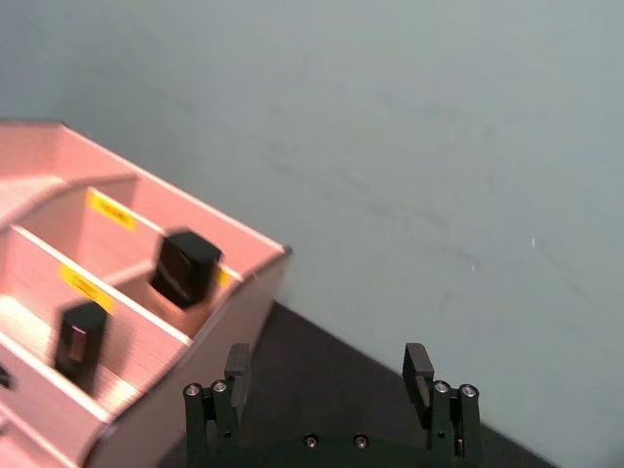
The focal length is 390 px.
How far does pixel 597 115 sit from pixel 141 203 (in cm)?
42.4

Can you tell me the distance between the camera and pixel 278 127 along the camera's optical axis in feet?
1.479

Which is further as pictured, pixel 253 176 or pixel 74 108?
pixel 74 108

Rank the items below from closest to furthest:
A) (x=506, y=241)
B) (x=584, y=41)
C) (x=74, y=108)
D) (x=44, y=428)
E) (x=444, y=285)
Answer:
(x=44, y=428)
(x=584, y=41)
(x=506, y=241)
(x=444, y=285)
(x=74, y=108)

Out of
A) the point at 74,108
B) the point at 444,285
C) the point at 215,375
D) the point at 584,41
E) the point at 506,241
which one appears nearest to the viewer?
the point at 215,375

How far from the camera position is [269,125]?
1.491 feet

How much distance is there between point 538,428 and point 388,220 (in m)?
0.285

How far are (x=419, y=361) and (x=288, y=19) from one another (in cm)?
39.5

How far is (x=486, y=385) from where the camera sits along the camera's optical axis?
43.3 centimetres

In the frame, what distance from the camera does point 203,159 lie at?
0.499m

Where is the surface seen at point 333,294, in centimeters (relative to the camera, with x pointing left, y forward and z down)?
(-3.0, 47.6, 7.5)

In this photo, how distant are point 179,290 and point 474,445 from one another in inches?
7.59

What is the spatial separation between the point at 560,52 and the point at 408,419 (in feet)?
1.229

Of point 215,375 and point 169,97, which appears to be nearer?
point 215,375

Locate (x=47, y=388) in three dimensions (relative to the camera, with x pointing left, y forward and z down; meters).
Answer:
(0.137, 0.199, 0.081)

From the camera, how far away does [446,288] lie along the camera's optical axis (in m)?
0.424

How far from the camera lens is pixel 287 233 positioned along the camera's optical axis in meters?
0.480

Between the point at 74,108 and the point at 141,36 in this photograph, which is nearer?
the point at 141,36

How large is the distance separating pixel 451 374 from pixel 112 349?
0.363 meters

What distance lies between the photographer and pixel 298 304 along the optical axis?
49.8 cm

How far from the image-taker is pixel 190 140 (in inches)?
19.70

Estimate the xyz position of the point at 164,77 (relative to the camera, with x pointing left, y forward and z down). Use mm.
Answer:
(187, 492, -202)

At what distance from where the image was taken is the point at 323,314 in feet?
1.600
